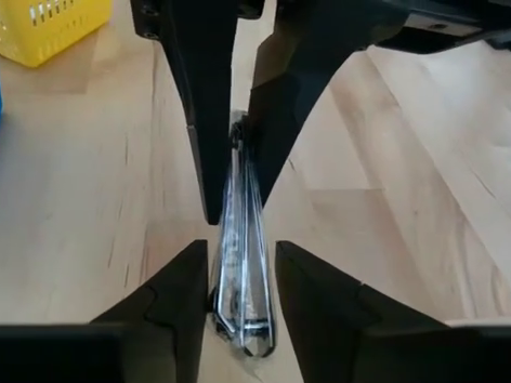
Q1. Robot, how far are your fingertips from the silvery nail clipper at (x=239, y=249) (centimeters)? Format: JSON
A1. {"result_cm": 0.8}

